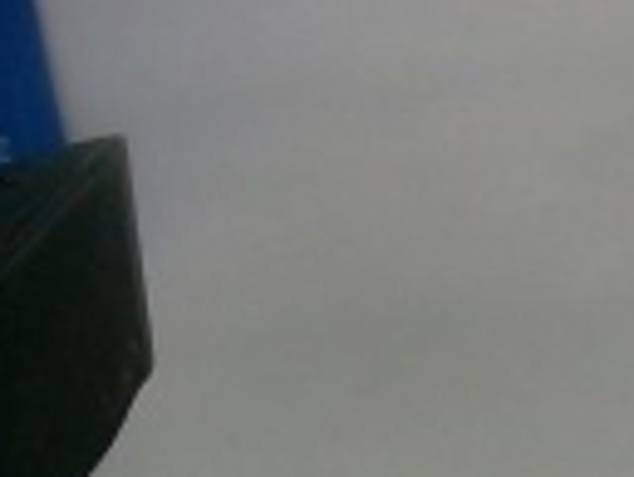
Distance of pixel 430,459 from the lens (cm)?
Around 26.8 cm.

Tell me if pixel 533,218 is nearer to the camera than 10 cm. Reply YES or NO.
NO

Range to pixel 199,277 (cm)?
26.8 cm.

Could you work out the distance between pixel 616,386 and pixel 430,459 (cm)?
I'd say 5.0 cm.

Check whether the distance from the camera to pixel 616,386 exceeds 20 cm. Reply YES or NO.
YES

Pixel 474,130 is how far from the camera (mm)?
Looks like 240 mm.

